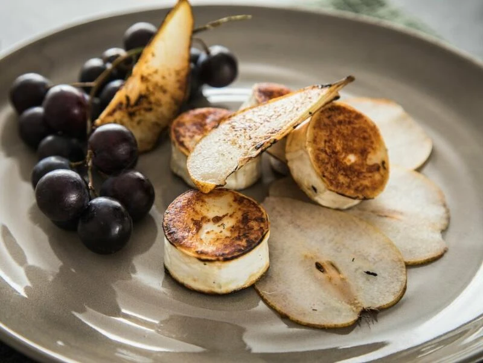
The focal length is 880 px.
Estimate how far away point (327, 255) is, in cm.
35.7
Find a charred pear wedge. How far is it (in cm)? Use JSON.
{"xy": [254, 133], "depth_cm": 36.7}
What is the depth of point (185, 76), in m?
0.423
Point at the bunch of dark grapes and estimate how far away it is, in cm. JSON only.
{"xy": [102, 146], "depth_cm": 36.9}
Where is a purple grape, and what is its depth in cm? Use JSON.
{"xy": [104, 225], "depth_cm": 34.4}
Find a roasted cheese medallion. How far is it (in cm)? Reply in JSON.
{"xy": [339, 156], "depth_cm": 37.6}
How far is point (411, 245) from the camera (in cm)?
36.3
